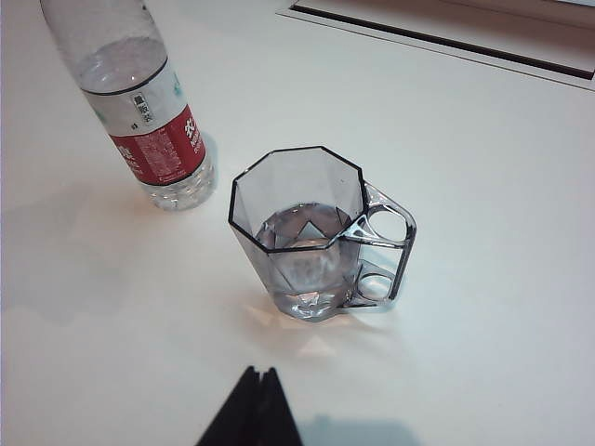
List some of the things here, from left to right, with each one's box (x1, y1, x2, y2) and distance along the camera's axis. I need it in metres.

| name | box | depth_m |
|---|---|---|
| clear plastic water bottle | [41, 0, 215, 210] | 0.260 |
| clear plastic mug | [229, 147, 416, 321] | 0.297 |

